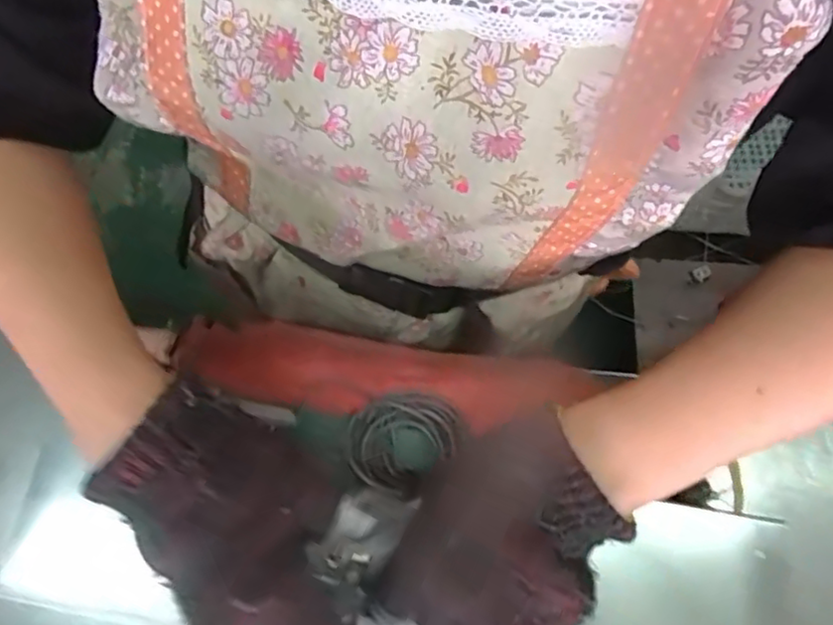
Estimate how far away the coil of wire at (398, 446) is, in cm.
43.5
